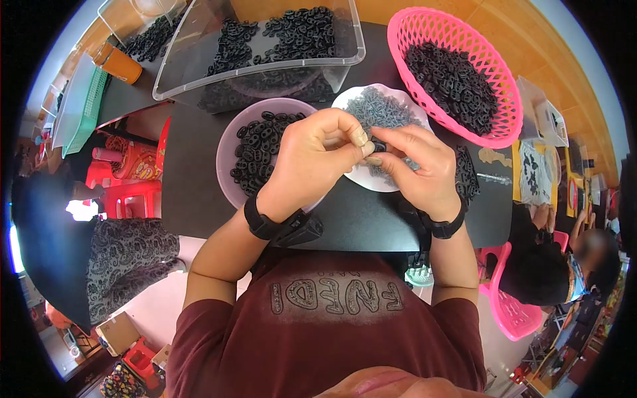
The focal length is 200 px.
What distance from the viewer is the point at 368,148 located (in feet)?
0.680

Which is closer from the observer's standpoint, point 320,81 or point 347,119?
point 347,119

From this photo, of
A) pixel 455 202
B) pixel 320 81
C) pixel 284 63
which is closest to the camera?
pixel 284 63

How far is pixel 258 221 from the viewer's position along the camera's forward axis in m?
0.214

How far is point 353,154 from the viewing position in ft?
0.649

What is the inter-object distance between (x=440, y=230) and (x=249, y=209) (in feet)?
0.786

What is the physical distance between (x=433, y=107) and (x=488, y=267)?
0.872 metres

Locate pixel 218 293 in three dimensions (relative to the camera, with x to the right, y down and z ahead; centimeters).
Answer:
(-15.7, 13.3, 25.5)

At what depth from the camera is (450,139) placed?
0.313 m

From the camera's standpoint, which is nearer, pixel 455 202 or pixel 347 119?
pixel 347 119

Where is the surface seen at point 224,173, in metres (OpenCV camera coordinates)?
(-0.155, -0.048, 0.292)

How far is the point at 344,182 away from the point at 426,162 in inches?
6.12

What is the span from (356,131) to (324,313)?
206 mm

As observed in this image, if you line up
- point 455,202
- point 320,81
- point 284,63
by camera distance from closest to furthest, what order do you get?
1. point 284,63
2. point 455,202
3. point 320,81

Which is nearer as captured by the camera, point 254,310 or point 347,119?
point 347,119

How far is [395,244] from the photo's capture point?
0.327m

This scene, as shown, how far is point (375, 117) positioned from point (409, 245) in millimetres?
224

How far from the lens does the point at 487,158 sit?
0.314 meters

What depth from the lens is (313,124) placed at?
17.6 cm

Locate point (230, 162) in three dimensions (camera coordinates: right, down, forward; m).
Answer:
(-0.148, -0.068, 0.298)

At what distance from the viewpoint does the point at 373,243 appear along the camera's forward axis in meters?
0.328

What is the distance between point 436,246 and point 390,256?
0.177 m

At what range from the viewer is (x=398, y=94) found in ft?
0.972
